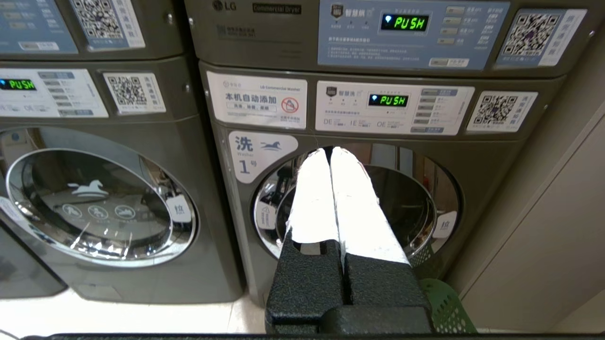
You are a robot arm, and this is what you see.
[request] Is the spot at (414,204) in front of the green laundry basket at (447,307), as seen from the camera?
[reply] yes
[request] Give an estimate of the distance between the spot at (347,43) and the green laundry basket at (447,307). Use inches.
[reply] Just about 34.5 inches.
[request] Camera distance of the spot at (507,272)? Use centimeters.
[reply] The camera is 92.2 centimeters from the spot at (507,272).
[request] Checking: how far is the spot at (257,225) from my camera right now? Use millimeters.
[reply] 851 millimeters or so.
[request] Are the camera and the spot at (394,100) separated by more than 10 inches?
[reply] yes
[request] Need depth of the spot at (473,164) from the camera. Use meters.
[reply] About 0.678 meters.
